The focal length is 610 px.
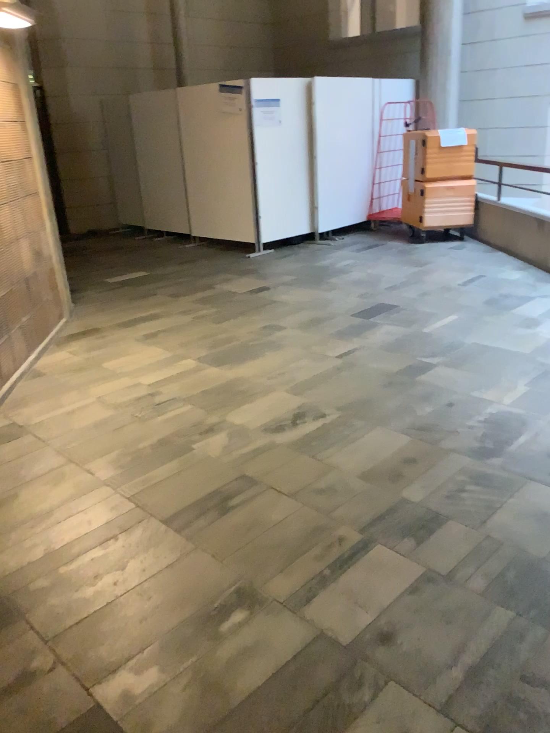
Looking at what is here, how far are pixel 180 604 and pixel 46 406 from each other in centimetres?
191

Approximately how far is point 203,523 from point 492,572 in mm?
1077

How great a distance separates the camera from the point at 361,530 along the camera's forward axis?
91.0 inches

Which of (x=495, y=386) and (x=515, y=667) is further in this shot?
(x=495, y=386)

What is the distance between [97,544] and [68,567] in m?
0.14

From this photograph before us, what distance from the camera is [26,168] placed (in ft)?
13.5

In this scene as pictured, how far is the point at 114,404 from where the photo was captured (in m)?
3.52

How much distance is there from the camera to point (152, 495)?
262 cm

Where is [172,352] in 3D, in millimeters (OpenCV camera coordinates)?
(-714, -44, 4270)

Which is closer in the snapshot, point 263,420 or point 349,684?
point 349,684

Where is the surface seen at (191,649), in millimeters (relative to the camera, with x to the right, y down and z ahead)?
(-244, 871, 1818)

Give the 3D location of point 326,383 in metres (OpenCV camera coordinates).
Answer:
(0.31, 0.15, 3.61)

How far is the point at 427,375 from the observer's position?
12.0ft

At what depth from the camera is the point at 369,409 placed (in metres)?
3.27

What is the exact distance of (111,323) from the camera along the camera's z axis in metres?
4.92

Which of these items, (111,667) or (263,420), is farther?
(263,420)

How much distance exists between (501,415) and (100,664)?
222cm

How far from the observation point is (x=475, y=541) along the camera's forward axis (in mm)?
2205

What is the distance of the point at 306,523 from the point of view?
237 cm

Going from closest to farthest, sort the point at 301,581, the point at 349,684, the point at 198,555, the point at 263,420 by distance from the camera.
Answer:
the point at 349,684 < the point at 301,581 < the point at 198,555 < the point at 263,420

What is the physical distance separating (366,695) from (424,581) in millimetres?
489

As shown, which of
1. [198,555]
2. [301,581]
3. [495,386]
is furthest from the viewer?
[495,386]

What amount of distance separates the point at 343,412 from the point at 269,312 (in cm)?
190
